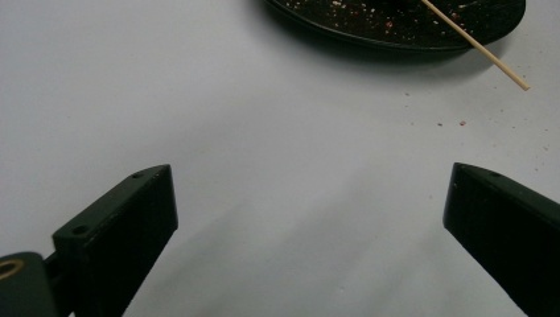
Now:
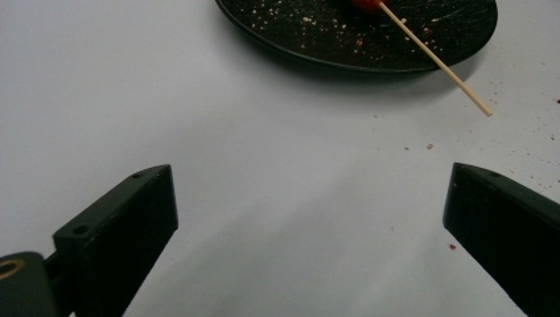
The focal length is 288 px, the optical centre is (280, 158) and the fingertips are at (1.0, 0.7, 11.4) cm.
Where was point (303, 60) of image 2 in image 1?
[337, 35]
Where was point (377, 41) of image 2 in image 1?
[406, 24]
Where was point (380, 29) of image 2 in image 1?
[408, 14]
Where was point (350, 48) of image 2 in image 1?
[381, 29]
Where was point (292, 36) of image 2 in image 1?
[324, 16]
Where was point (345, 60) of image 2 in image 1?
[378, 37]
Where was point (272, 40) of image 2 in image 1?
[306, 17]
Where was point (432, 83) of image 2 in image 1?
[461, 66]
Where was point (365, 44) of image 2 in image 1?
[395, 26]
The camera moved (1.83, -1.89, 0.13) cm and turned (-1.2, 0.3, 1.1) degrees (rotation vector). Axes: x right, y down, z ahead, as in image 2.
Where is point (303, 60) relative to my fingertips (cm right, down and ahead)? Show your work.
Match in image 1: (337, 35)
Lens distortion: small
Without the rotation = (337, 35) rotated by (1.2, -0.3, -1.1) degrees = (334, 27)
Parallax in y = 27 − 60 = -33 px
Pixels from centre = 27 − 158 = -131 px
Depth = (focal length × move down − pixels from centre × move ahead) / parallax = (288 × (-1.89) − (-131) × 0.13) / (-33) = (-544.32 − (-17.03)) / (-33) = -527.29 / (-33) = 16.0 cm
Right of the camera = (x − centre x) × depth / focal length = (303 − 280) × 16.0 / 288 = 1.3 cm
Down from the camera = (y − centre y) × depth / focal length = (60 − 158) × 16.0 / 288 = -5.4 cm
Offset = (right, down, depth) − fingertips = (1.3, -5.4, 16.0) − (1.0, 0.7, 11.4) = (0.3, -6.1, 4.6) cm
Between the fingers? no
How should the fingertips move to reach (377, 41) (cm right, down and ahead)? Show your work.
Match in image 1: (406, 24)
Lens distortion: small
Without the rotation = (406, 24) rotated by (1.2, -0.3, -1.1) degrees = (403, 14)
Parallax in y = 14 − 41 = -27 px
Pixels from centre = 14 − 158 = -144 px
Depth = (focal length × move down − pixels from centre × move ahead) / parallax = (288 × (-1.89) − (-144) × 0.13) / (-27) = (-544.32 − (-18.72)) / (-27) = -525.6 / (-27) = 19.5 cm
Right of the camera = (x − centre x) × depth / focal length = (377 − 280) × 19.5 / 288 = 6.6 cm
Down from the camera = (y − centre y) × depth / focal length = (41 − 158) × 19.5 / 288 = -7.9 cm
Offset = (right, down, depth) − fingertips = (6.6, -7.9, 19.5) − (1.0, 0.7, 11.4) = (5.6, -8.6, 8.1) cm
Between the fingers? no
